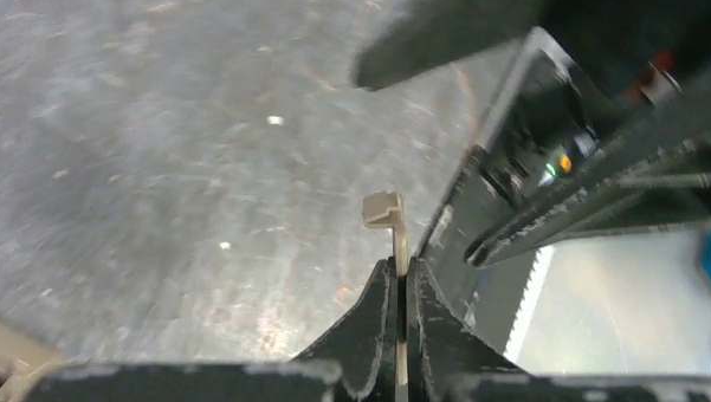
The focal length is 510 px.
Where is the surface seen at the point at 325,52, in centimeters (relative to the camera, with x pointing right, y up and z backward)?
(-2.2, 11.9, -41.3)

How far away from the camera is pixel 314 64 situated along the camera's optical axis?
0.403m

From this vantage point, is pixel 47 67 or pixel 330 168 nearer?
pixel 47 67

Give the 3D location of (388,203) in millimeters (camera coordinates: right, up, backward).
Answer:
(9, -1, -131)

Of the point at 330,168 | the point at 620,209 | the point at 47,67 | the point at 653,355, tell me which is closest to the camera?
the point at 620,209

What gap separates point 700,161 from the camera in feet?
0.385

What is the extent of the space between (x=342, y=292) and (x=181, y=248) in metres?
0.113

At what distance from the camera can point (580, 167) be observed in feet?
0.353

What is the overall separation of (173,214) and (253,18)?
0.160 metres

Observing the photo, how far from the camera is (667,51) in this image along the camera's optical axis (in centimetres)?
13.9

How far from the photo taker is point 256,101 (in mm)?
369

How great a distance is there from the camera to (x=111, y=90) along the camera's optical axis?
0.321 m

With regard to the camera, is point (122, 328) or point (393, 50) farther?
point (122, 328)

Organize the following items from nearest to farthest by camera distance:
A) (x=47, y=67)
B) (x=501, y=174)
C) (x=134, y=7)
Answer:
(x=47, y=67), (x=134, y=7), (x=501, y=174)

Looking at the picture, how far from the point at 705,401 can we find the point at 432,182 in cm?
41.3

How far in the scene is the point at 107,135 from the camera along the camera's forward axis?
31.3 cm

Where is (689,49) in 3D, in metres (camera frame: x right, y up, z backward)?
(0.095, 0.043, -0.135)

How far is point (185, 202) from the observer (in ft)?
1.072

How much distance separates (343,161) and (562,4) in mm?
250

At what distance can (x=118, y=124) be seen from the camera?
12.53 inches

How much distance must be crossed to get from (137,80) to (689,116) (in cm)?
31.3

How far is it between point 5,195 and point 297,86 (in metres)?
0.194

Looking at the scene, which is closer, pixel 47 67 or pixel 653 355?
pixel 47 67
